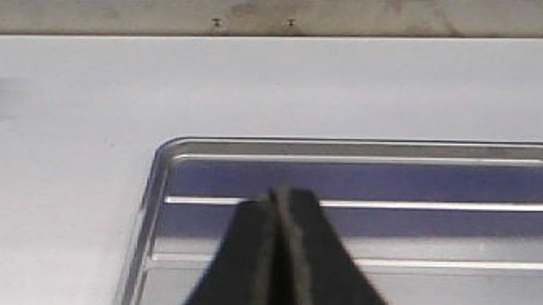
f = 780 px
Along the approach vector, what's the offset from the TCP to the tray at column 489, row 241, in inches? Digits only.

9.3

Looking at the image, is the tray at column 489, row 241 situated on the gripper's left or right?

right

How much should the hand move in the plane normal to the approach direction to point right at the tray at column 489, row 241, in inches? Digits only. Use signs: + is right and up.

4.2, -6.3

